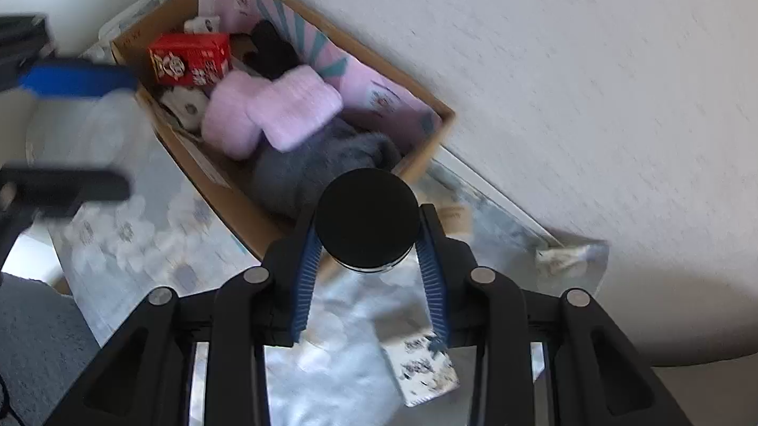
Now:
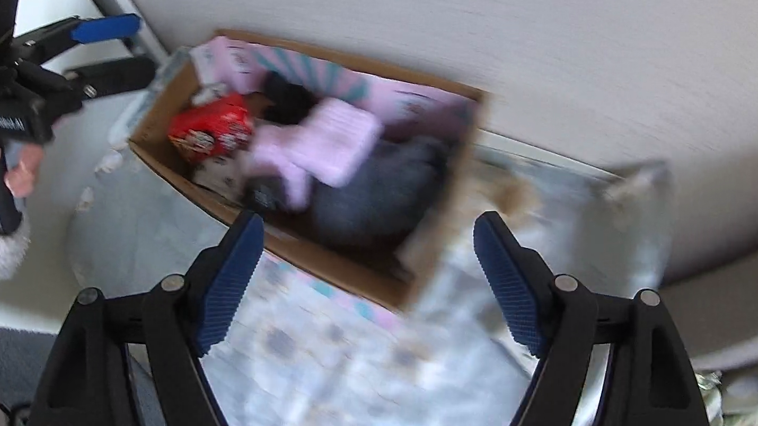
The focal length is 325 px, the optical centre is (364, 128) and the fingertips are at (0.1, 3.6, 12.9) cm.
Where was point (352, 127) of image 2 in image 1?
[313, 99]
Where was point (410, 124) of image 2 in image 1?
[371, 116]
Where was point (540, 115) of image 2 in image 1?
[501, 153]
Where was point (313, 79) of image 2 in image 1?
[300, 41]
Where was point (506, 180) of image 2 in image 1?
[446, 202]
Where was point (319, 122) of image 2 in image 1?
[285, 84]
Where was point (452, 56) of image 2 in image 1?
[434, 67]
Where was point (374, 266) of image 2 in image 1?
[292, 237]
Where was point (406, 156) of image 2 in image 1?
[356, 145]
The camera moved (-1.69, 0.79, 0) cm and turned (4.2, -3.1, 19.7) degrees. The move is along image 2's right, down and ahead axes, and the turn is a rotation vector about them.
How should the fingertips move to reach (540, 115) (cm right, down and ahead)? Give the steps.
In image 1: (501, 153)
Lens distortion: too large to triangulate
Depth ≈ 22.2 cm
Right of the camera ≈ 13.4 cm
Down from the camera ≈ -0.9 cm
Offset = (right, down, depth) - fingertips = (13.4, -0.9, 22.2) - (0.1, 3.6, 12.9) = (13.3, -4.5, 9.3) cm
Between the fingers? no
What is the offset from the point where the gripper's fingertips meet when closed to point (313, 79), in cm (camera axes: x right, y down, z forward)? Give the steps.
In image 1: (300, 41)
Lens distortion: too large to triangulate
Depth ≈ 30.7 cm
Right of the camera = (x - centre x) * depth / focal length = (313 - 364) * 30.7 / 325 = -4.8 cm
Down from the camera = (y - centre y) * depth / focal length = (79 - 128) * 30.7 / 325 = -4.6 cm
Offset = (right, down, depth) - fingertips = (-4.8, -4.6, 30.7) - (0.1, 3.6, 12.9) = (-4.9, -8.2, 17.8) cm
Between the fingers? no
